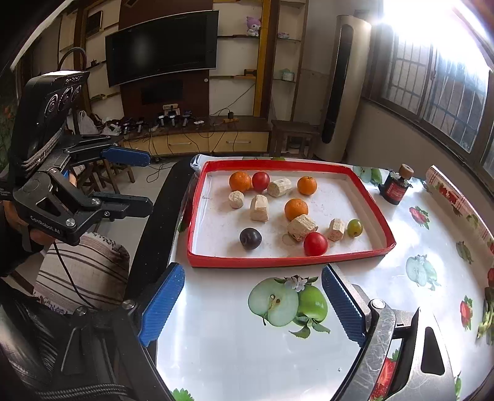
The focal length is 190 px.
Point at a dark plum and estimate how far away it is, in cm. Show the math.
Pixel: (249, 238)
Edge pixels: (244, 229), (256, 247)
Span in pixels = sqrt((256 - 244)^2 + (247 - 229)^2) = 22 px
Physical span ≈ 2.8 cm
Depth = focal length * physical span / span in pixels = 190 * 2.8 / 22 = 24.2 cm
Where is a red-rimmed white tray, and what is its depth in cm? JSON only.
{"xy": [287, 261], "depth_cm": 20.9}
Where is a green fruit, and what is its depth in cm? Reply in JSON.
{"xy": [354, 228], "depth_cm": 25.7}
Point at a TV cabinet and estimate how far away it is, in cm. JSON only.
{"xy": [197, 141], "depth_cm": 168.1}
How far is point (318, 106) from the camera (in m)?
1.760
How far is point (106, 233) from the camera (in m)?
1.102
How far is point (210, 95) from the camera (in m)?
1.765
